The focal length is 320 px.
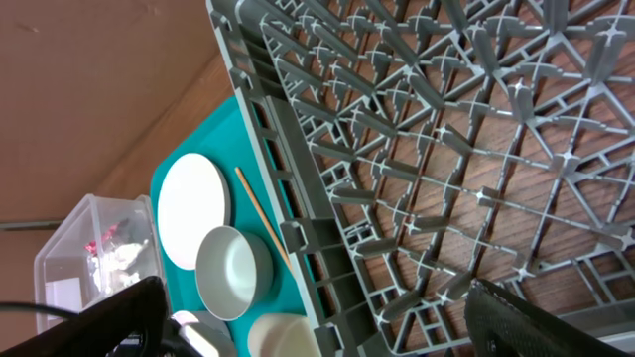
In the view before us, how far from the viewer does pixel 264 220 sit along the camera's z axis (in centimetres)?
44.5

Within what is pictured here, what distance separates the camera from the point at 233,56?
1.227 ft

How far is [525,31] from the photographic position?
0.888 feet

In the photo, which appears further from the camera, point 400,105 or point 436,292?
point 400,105

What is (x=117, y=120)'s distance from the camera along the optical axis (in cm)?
60.9

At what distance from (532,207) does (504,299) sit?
0.233m

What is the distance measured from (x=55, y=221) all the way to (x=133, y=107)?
0.689 m

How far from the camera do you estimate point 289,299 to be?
41.2cm

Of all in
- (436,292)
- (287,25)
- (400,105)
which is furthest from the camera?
(287,25)

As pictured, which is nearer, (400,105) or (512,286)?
(512,286)

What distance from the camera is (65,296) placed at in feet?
2.298

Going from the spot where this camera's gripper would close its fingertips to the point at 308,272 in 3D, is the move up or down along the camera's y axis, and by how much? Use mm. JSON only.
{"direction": "down", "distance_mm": 50}

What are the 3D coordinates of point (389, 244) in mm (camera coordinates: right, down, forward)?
(75, 67, 322)

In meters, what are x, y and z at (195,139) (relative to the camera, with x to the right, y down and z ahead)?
(-0.202, -0.065, 0.549)

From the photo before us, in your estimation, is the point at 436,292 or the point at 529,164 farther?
the point at 436,292

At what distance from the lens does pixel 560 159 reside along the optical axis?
0.246 metres

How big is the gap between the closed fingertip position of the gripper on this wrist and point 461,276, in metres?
0.233

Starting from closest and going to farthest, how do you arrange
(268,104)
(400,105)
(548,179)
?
1. (548,179)
2. (400,105)
3. (268,104)

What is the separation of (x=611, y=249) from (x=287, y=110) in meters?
0.331

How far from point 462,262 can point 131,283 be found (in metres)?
0.512

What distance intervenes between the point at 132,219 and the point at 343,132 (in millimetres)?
449

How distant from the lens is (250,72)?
384 mm

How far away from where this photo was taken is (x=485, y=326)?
85mm

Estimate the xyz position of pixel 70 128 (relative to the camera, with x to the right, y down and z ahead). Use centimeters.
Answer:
(-44.8, -9.0, 58.6)

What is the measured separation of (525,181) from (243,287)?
1.196ft

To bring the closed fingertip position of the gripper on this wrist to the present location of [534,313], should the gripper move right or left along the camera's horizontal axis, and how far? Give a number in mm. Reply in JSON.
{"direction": "right", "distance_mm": 48}

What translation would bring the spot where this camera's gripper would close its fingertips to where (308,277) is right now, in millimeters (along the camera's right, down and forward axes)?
(-6, 53, 189)
